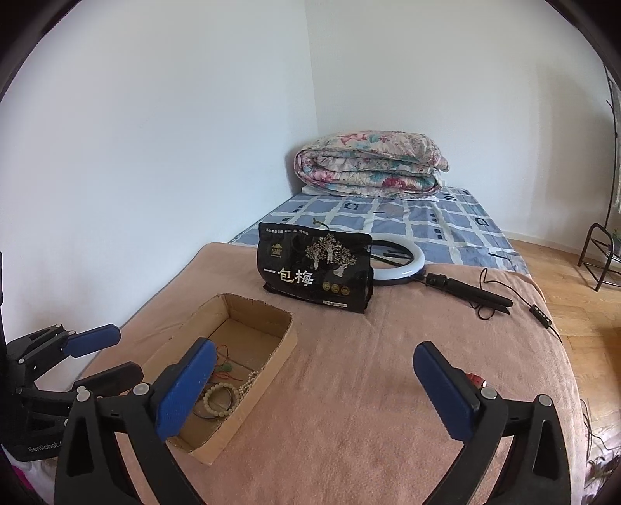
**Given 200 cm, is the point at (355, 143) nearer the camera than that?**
Yes

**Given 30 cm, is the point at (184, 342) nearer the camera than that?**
No

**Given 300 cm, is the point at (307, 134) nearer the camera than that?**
Yes

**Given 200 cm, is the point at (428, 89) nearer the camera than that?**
Yes

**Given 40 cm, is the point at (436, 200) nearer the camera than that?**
No

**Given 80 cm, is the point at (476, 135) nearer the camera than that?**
No

